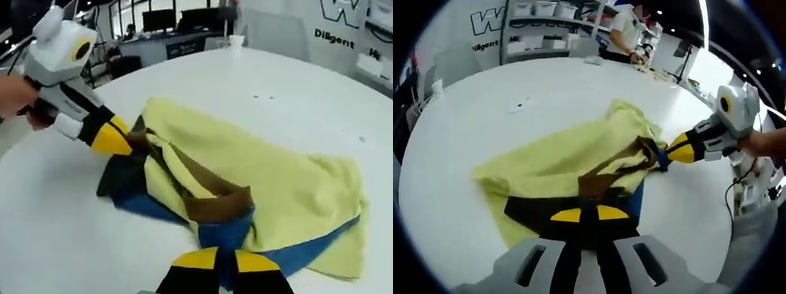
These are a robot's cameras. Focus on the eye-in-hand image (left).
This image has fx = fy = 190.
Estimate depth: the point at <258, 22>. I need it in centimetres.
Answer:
~88.9 centimetres
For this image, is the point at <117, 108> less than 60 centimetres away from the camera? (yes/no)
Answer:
yes
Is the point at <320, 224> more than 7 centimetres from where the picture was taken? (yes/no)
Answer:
yes
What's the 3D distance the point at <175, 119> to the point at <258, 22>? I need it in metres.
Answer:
~1.023 metres
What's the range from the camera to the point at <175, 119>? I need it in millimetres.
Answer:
~261 millimetres
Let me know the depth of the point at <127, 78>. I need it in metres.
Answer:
~0.569 metres
